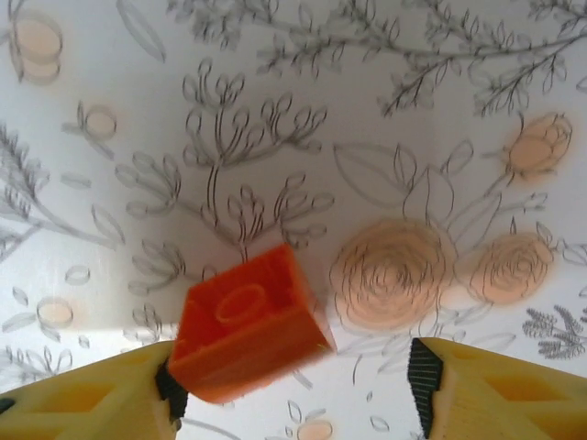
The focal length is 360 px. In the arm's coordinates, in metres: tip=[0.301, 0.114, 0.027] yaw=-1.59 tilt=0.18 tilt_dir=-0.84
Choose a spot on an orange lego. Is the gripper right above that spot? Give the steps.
Orange lego: at (249, 321)
Spot straight below the gripper: (292, 318)
Error right in the picture ≈ -0.012 m
Error up in the picture ≈ 0.019 m
Picture right, in the arm's axes = (cos(yaw), sin(yaw)) = (cos(-1.59), sin(-1.59)) = (-0.019, -1.000)
Picture up, in the arm's axes = (-sin(yaw), cos(yaw)) = (1.000, -0.019)
Move = error right * picture right + error up * picture up = -0.012 * (-0.019, -1.000) + 0.019 * (1.000, -0.019) = (0.019, 0.012) m
Target = tip + move = (0.301, 0.114) + (0.019, 0.012) = (0.320, 0.126) m
Length of the move = sqrt(0.019^2 + 0.012^2) = 0.022 m
Lined up (within 0.02 m)? 0.022 >= 0.02, so no
